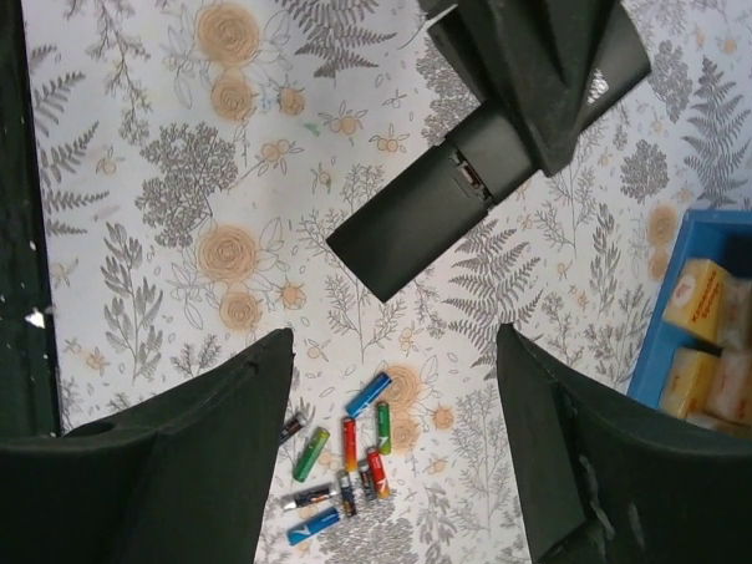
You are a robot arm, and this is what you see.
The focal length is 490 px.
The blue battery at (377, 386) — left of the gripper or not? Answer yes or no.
Yes
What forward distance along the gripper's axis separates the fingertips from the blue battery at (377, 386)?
Approx. 101 millimeters.
